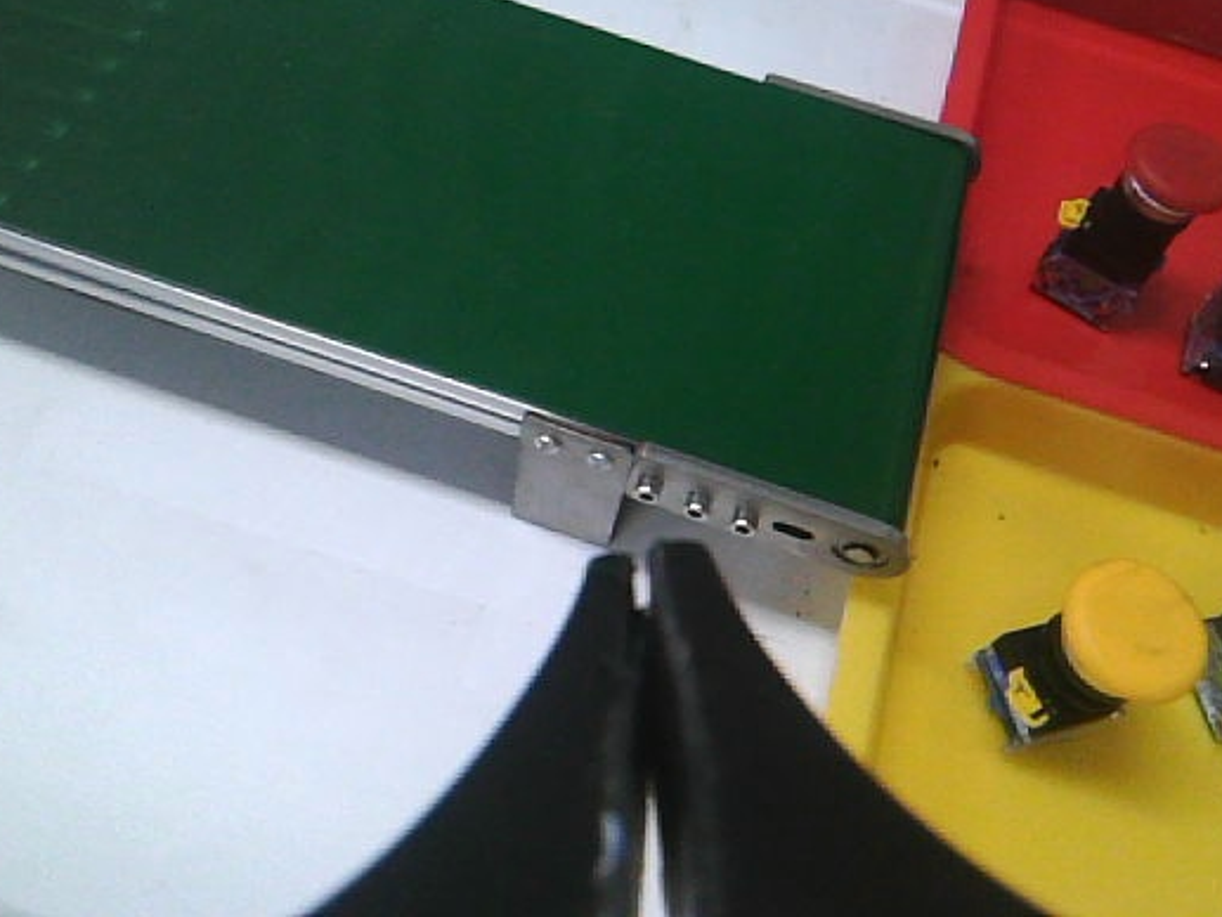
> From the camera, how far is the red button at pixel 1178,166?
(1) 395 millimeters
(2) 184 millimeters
(1)
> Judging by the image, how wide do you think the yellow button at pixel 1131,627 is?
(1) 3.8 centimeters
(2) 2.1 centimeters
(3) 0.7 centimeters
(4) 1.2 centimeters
(1)
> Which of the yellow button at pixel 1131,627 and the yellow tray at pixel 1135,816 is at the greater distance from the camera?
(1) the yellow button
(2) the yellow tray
(2)
